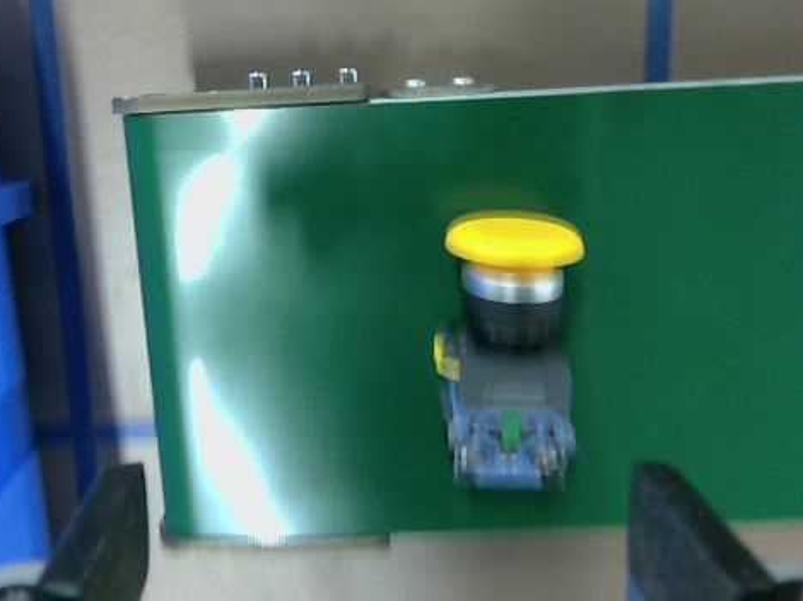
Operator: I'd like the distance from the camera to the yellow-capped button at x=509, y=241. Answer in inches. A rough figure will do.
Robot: 10 in
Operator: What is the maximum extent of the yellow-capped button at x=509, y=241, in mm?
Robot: 42 mm
